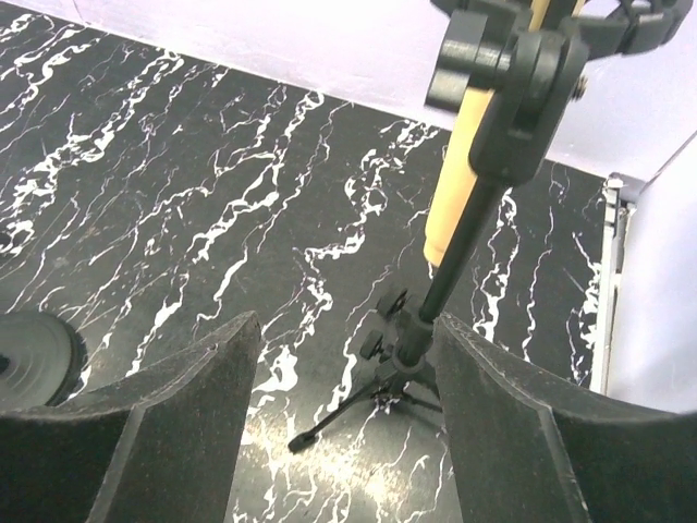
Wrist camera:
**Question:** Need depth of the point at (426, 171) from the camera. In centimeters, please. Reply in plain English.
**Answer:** The camera is 49.9 cm from the point at (426, 171).

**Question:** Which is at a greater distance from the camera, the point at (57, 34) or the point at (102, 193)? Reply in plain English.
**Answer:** I'd go with the point at (57, 34).

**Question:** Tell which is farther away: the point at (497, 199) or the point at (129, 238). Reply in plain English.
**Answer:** My answer is the point at (129, 238).

